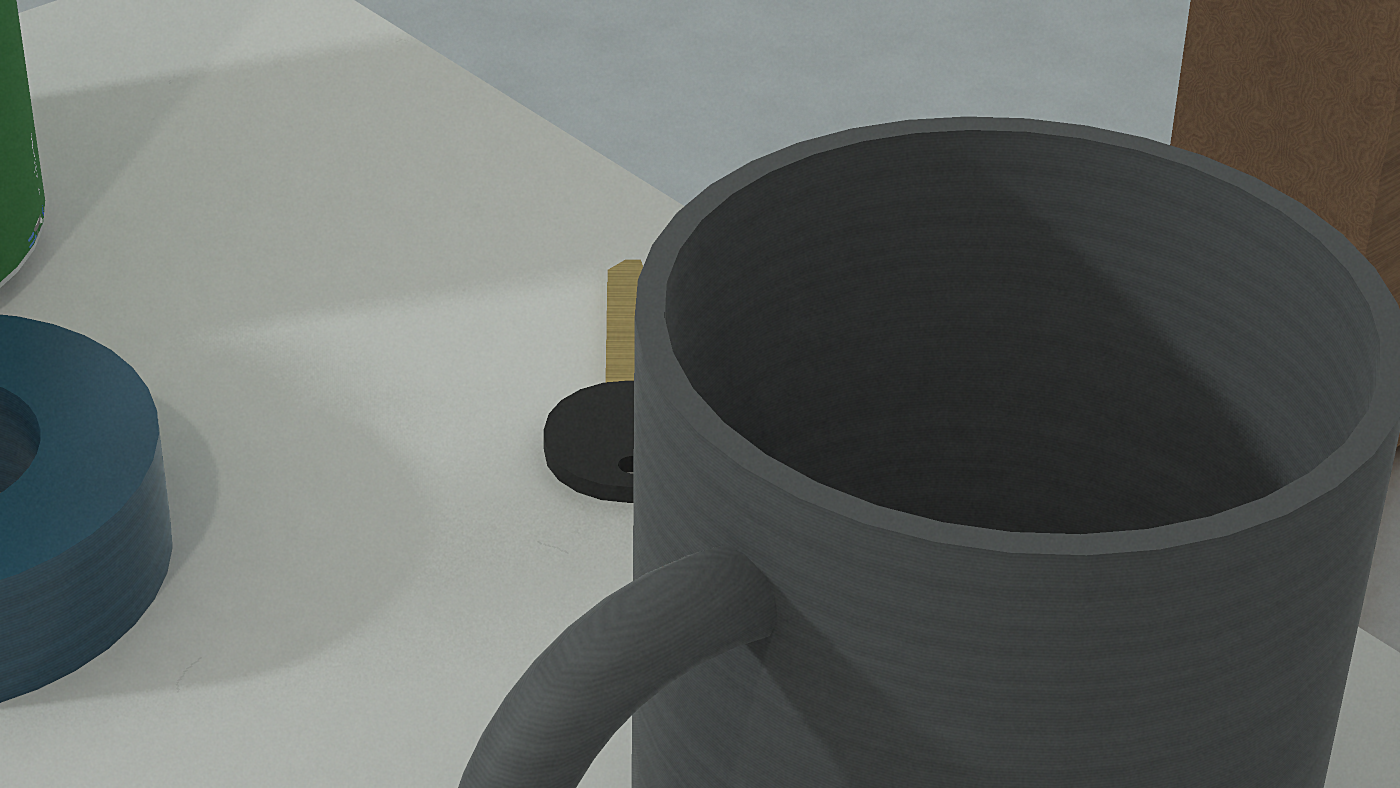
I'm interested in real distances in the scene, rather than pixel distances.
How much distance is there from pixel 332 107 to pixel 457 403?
89 mm

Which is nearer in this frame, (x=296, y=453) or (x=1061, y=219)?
(x=1061, y=219)

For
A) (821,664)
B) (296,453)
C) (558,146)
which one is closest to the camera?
(821,664)

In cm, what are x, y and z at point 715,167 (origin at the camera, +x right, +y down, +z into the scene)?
(1.3, -18.4, 219.5)

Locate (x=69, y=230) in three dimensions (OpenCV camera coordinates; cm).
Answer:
(-10.0, -2.6, 42.9)

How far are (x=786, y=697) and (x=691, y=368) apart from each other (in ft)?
0.154

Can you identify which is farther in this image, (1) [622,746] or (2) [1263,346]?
(1) [622,746]

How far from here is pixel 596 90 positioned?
229.3cm

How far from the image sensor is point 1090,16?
7.933 feet

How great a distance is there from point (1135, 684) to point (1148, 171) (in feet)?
0.234

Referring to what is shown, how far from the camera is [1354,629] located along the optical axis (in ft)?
0.911

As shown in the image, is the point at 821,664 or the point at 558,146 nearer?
the point at 821,664

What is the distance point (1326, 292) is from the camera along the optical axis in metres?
0.287

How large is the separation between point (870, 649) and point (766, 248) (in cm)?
6.2

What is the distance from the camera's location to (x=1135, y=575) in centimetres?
24.5

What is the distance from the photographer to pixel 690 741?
0.280 meters

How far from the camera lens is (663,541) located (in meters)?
0.272

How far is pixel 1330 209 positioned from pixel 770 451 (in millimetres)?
1481

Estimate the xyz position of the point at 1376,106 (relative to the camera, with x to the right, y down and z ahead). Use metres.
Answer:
(0.420, -0.178, 1.680)

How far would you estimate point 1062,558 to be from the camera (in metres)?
0.243

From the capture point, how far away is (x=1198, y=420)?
12.35 inches

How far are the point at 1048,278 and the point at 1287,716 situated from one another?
6.7 cm

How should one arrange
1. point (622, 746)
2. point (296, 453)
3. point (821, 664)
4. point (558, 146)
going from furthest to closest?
point (558, 146) → point (296, 453) → point (622, 746) → point (821, 664)
